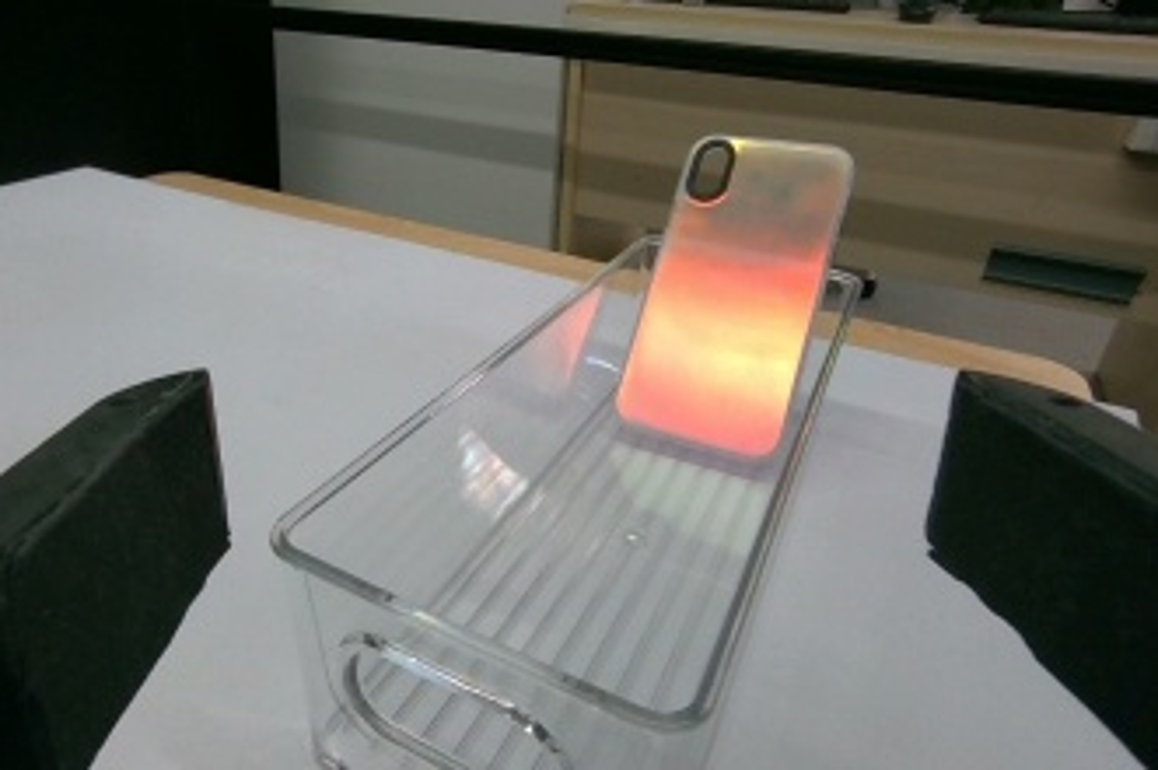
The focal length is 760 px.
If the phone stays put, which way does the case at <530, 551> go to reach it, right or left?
right
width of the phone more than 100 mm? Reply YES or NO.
NO
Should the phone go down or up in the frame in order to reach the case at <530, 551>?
down
